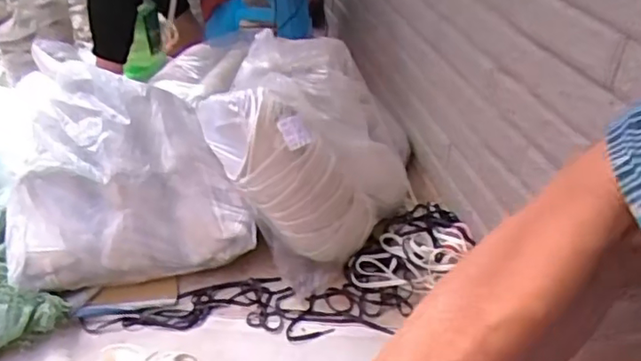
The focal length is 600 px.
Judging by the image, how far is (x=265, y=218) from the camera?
3.307 feet

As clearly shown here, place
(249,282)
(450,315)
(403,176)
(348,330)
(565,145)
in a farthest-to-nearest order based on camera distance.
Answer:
(403,176) > (249,282) > (348,330) > (565,145) > (450,315)

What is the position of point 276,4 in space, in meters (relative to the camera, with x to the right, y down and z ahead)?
(-0.142, -0.567, 1.947)

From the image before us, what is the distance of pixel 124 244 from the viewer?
1001mm

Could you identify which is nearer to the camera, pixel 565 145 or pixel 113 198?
pixel 565 145

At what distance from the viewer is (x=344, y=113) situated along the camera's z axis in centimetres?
113.3

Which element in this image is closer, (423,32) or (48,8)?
(423,32)

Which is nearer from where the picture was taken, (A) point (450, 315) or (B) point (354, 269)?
(A) point (450, 315)

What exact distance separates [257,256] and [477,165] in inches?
16.53

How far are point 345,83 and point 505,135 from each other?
36.9 cm

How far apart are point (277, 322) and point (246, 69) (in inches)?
18.93

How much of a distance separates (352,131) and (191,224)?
0.335 m

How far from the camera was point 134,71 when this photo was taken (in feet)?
6.342

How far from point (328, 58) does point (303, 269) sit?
440 millimetres

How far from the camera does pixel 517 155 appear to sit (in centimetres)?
92.1

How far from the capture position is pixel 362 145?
1.097 meters

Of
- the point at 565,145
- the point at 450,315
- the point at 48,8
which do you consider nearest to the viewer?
the point at 450,315

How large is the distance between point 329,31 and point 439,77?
3.794ft

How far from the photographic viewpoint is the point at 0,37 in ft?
5.935

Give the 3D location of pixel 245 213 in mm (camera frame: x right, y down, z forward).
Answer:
(-133, 58, 1061)

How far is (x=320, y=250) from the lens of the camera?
1026mm

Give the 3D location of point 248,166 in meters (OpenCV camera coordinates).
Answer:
(-0.121, -0.024, 1.001)

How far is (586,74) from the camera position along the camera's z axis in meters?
0.734
